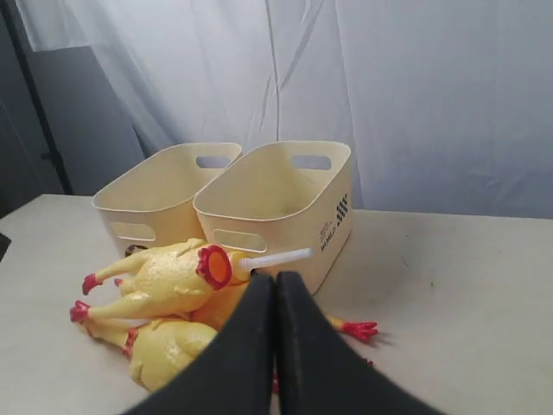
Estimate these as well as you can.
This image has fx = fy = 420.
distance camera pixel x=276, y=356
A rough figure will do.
Approximately 10 cm
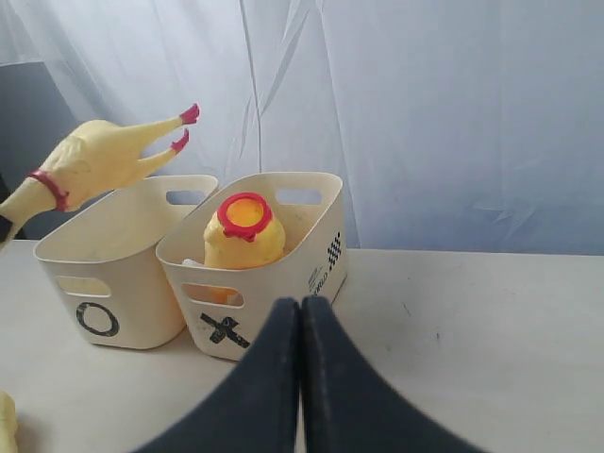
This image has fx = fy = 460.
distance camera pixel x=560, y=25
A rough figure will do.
Approximately 59 cm
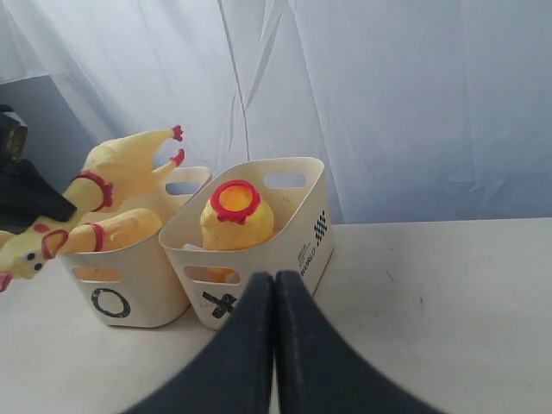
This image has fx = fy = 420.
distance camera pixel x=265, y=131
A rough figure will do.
Approximately 83 cm
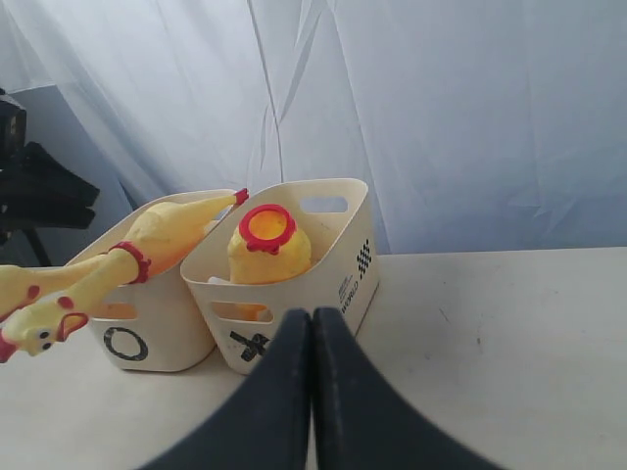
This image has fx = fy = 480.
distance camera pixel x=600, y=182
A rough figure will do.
Approximately 69 cm
